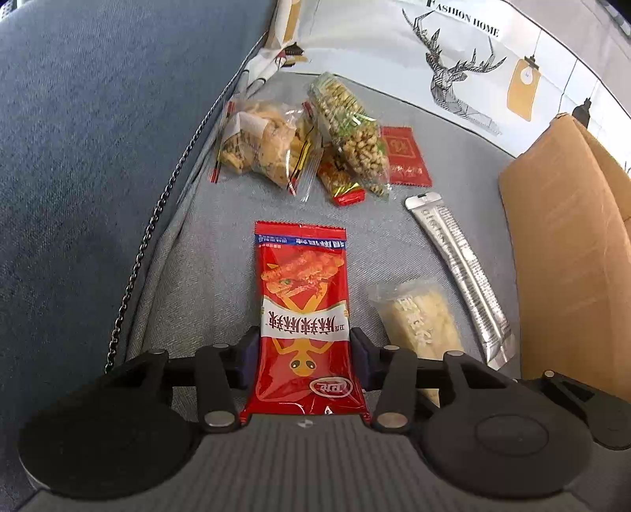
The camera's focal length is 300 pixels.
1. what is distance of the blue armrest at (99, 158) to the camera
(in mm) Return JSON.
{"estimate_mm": 86}
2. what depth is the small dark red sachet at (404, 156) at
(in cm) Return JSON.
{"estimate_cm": 25.0}
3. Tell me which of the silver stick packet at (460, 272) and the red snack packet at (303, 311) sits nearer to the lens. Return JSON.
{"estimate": "red snack packet"}
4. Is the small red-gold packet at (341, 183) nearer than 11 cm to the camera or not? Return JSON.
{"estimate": false}
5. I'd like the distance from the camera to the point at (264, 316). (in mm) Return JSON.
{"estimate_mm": 150}
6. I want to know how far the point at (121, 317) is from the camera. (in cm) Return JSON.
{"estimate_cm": 12.7}
